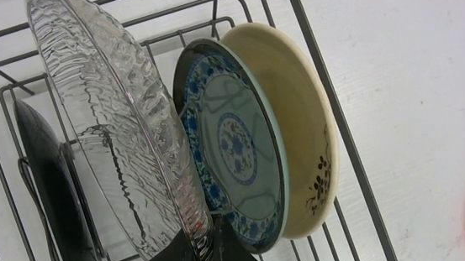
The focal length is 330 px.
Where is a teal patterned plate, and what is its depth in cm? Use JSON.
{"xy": [225, 112], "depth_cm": 23.3}
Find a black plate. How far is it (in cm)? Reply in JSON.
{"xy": [46, 160], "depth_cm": 17.2}
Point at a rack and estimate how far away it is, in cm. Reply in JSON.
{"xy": [208, 27], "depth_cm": 31.2}
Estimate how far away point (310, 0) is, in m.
0.32
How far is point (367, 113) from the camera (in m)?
0.32
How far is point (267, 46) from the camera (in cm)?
19.2
